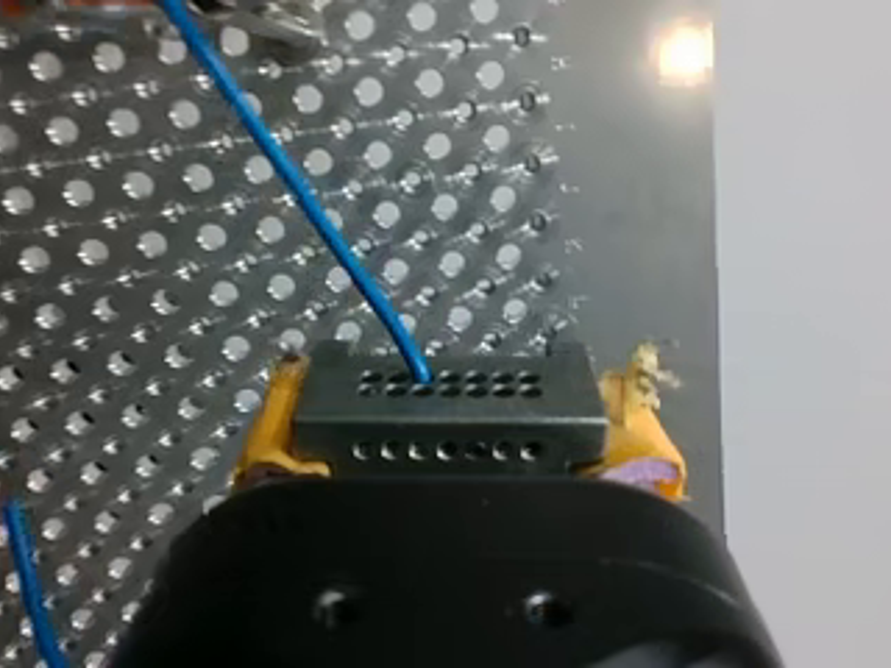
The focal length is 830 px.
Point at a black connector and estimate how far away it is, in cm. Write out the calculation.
Location: (444, 399)
Edges: (296, 408), (602, 412)
Size in pixels = √((602 - 296)² + (412 - 408)²) = 306 px
True size ≈ 4.2 cm
Depth = focal length × true size / size in pixels = 830 × 4.2 / 306 = 11.4 cm
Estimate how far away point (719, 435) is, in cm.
31.6
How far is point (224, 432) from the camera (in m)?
0.31
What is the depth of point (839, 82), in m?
0.28
